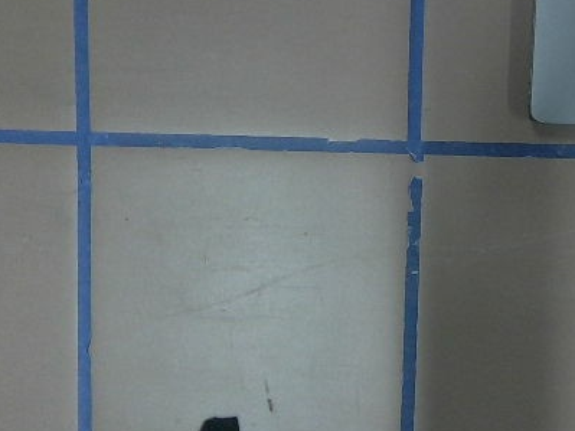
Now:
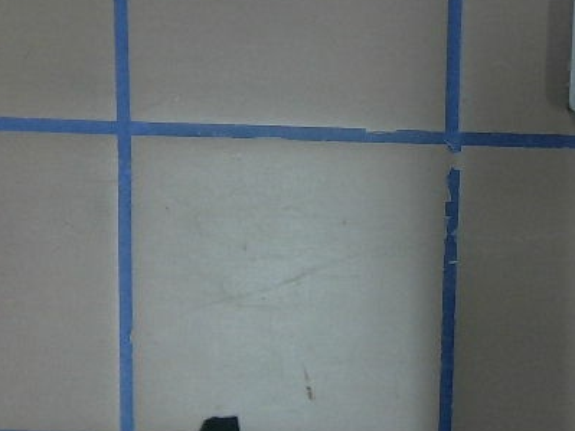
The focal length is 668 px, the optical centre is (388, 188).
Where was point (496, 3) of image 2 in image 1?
[457, 13]
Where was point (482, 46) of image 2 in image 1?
[443, 56]
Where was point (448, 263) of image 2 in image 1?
[411, 273]
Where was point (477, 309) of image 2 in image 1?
[441, 319]
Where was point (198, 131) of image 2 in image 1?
[158, 141]
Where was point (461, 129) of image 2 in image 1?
[424, 138]
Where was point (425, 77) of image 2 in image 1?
[387, 86]
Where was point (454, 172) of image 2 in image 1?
[416, 181]
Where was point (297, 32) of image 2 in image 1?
[258, 41]
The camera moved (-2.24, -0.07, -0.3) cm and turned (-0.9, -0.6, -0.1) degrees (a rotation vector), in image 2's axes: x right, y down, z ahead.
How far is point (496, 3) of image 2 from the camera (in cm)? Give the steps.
In image 1: (457, 13)
Lens distortion: small
Without the rotation = (457, 13) rotated by (0.9, 0.6, 0.1) degrees = (465, 2)
Parallax in x = 465 - 496 = -31 px
Pixels from centre = 465 - 388 = 77 px
Depth = (focal length · move right - pixels from centre · move ahead) / parallax = (668 · (-2.24) - 77 · (-0.3)) / (-31) = (-1496.32 - (-23.1)) / (-31) = -1473.22 / (-31) = 47.5 cm
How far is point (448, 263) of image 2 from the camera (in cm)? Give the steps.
In image 1: (411, 273)
Lens distortion: small
Without the rotation = (411, 273) rotated by (0.9, 0.6, 0.1) degrees = (418, 262)
Parallax in x = 418 - 448 = -30 px
Pixels from centre = 418 - 388 = 30 px
Depth = (focal length · move right - pixels from centre · move ahead) / parallax = (668 · (-2.24) - 30 · (-0.3)) / (-30) = (-1496.32 - (-9)) / (-30) = -1487.32 / (-30) = 49.6 cm
